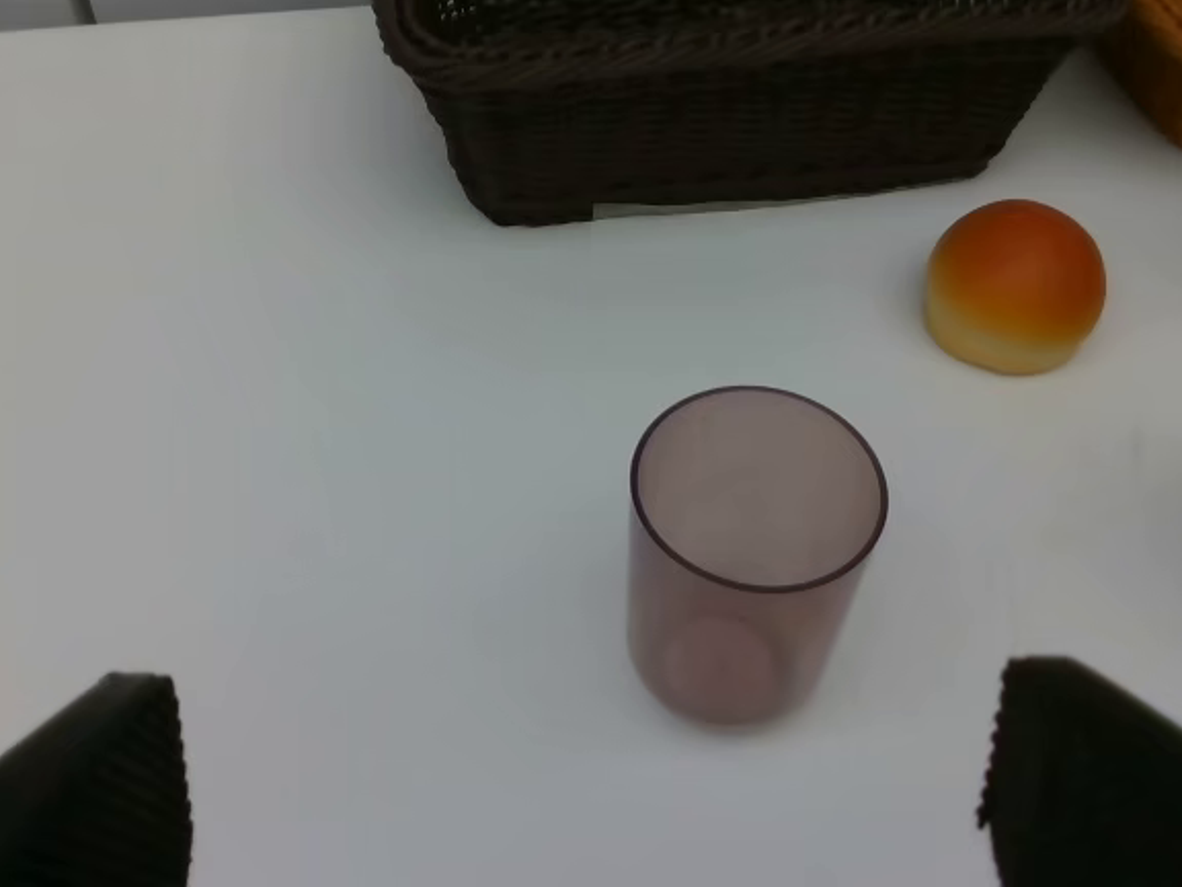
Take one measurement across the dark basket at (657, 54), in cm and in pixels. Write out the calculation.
True span: about 25.2 cm
Opposite edges: (397, 62), (1057, 62)
Span in pixels = 1057 - 397 = 660 px
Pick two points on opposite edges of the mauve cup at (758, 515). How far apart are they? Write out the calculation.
True span: about 10.1 cm
Opposite edges: (754, 720), (762, 388)
Span in pixels = sqrt((762 - 754)^2 + (720 - 388)^2) = 332 px
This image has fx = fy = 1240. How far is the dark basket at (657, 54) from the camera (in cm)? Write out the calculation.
Distance from the camera = focal length * true span / span in pixels = 1240 * 25.2 / 660 = 47.3 cm
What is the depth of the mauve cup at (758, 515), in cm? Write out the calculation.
Distance from the camera = focal length * true span / span in pixels = 1240 * 10.1 / 332 = 37.7 cm
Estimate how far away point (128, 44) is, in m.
0.62
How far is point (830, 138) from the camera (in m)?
0.51
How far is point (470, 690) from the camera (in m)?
0.40
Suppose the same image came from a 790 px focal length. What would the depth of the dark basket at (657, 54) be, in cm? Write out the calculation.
Distance from the camera = focal length * true span / span in pixels = 790 * 25.2 / 660 = 30.2 cm
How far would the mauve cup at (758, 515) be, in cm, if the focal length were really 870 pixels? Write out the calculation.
Distance from the camera = focal length * true span / span in pixels = 870 * 10.1 / 332 = 26.5 cm
